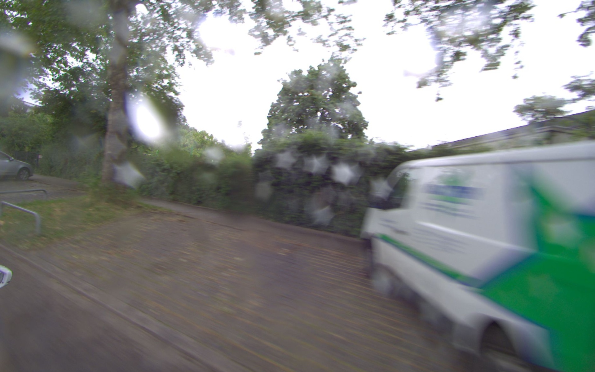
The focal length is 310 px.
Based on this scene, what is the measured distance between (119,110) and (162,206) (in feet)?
11.1

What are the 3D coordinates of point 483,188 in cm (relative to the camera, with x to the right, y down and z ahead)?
(154, -5, 255)

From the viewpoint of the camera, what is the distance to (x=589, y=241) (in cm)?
166

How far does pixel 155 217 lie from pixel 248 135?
21.8m

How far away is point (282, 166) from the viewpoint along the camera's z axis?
33.9 ft

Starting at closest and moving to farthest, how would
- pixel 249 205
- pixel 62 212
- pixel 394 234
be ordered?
pixel 394 234
pixel 62 212
pixel 249 205

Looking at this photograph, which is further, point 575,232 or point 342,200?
point 342,200

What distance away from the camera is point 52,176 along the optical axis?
63.8ft

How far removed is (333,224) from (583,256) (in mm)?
7627

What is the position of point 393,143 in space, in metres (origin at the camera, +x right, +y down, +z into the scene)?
(2.68, -1.37, 8.67)

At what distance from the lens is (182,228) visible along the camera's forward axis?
7.65 meters

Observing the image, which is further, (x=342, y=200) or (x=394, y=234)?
(x=342, y=200)

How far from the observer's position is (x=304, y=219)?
9692 mm

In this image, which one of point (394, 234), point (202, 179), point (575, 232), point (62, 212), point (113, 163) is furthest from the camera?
point (202, 179)

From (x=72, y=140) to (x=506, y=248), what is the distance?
21.9 metres

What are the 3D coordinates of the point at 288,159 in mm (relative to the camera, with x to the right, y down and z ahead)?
(-323, -1083, 9963)

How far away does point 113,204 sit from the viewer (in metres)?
8.67

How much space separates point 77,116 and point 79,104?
909mm

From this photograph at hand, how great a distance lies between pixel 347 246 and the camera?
7.30 metres

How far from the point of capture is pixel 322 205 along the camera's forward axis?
934 centimetres

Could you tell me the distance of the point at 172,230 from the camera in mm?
7378

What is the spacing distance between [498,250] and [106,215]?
331 inches

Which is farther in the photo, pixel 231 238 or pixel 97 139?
pixel 97 139
